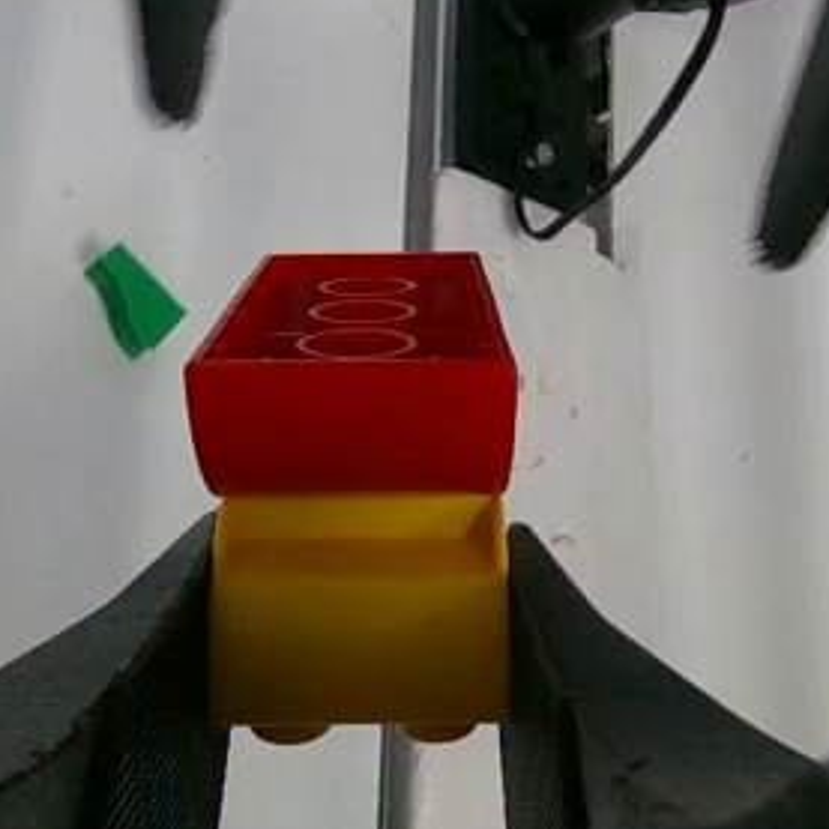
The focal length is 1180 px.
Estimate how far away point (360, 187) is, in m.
0.46
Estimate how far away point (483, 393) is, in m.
0.11
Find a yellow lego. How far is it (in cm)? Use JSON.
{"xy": [354, 603], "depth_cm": 11.8}
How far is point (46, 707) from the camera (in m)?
0.09
